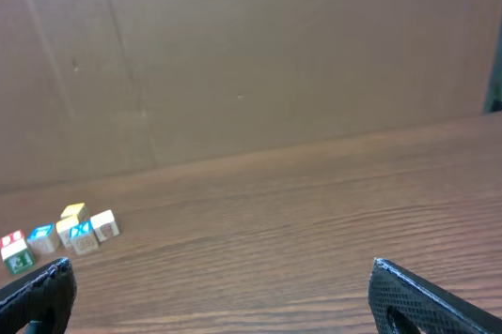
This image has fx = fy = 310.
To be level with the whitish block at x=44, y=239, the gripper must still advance 27.1 centimeters.
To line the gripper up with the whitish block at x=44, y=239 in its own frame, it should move 25.0 centimeters to the left and 20.4 centimeters down.
